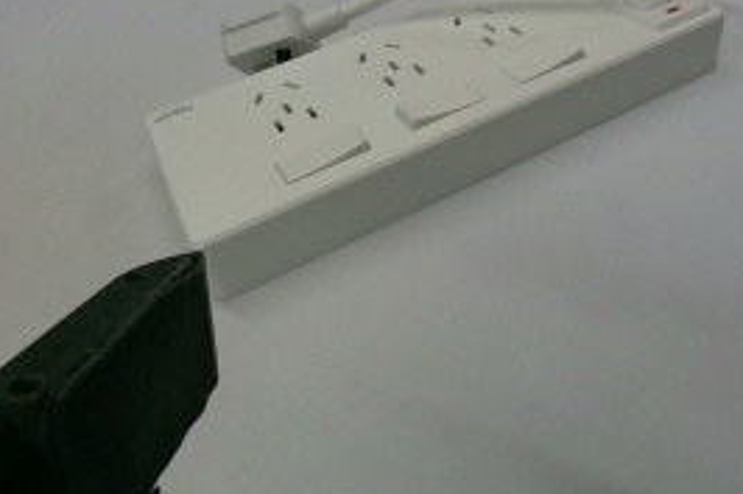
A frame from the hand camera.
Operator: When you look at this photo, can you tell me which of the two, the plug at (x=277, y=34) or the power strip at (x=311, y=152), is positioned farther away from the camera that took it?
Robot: That's the plug.
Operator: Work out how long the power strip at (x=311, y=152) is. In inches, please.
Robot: It's about 8.1 inches long.
